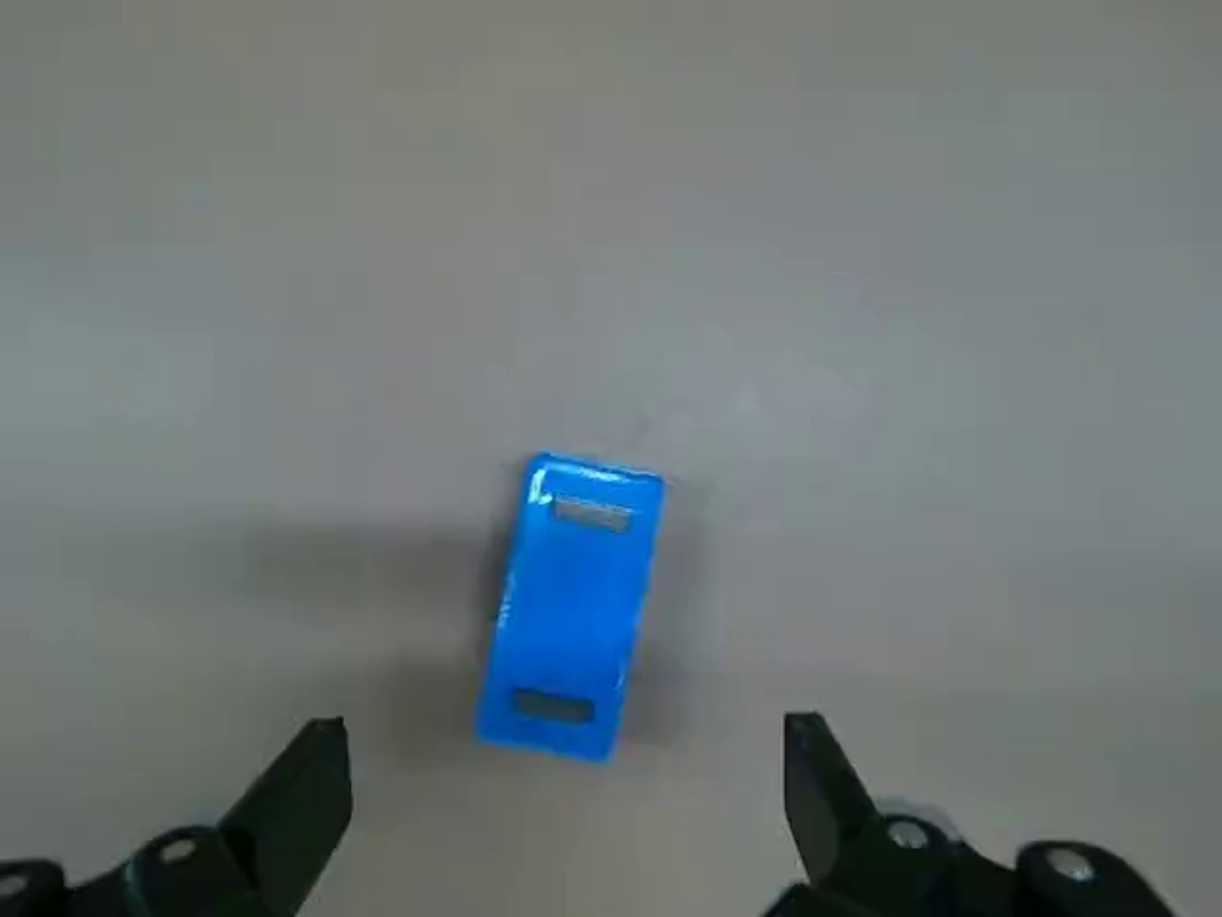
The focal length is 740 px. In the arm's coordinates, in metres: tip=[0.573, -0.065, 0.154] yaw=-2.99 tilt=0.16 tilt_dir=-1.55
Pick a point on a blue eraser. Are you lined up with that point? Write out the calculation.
Blue eraser: pixel (587, 514)
Where the gripper would land: (585, 624)
Error right in the picture ≈ 0.001 m
Error up in the picture ≈ 0.040 m
Picture right, in the arm's axes = (cos(yaw), sin(yaw)) = (cos(-2.99), sin(-2.99)) = (-0.989, -0.151)
Picture up, in the arm's axes = (-sin(yaw), cos(yaw)) = (0.151, -0.989)
Move = error right × picture right + error up × picture up = 0.001 × (-0.989, -0.151) + 0.040 × (0.151, -0.989) = (0.005, -0.040) m
Target = tip + move = (0.573, -0.065) + (0.005, -0.040) = (0.578, -0.105) m
Distance to move = √(0.005² + (-0.040)²) = 0.040 m
Lined up (within 0.02 m)? 0.040 ≥ 0.02, so no
